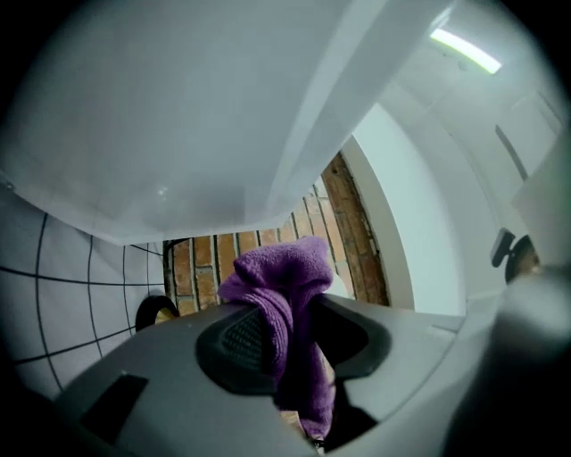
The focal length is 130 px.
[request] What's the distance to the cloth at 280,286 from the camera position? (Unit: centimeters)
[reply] About 8.9 centimeters.
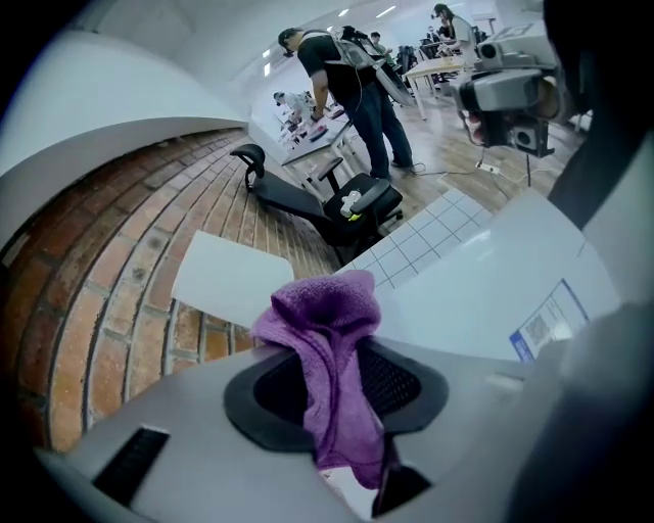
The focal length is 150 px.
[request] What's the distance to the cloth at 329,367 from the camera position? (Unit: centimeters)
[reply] About 9.2 centimeters.
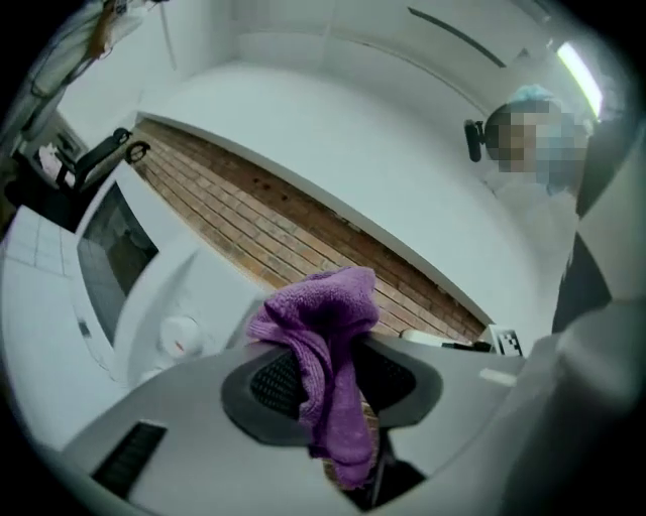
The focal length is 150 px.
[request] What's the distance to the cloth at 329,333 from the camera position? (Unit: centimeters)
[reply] About 9.8 centimeters.
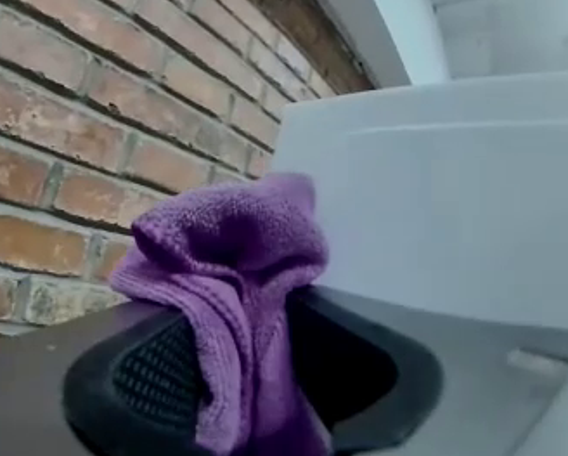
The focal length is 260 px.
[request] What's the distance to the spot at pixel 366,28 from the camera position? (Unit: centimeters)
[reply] About 50.0 centimeters.
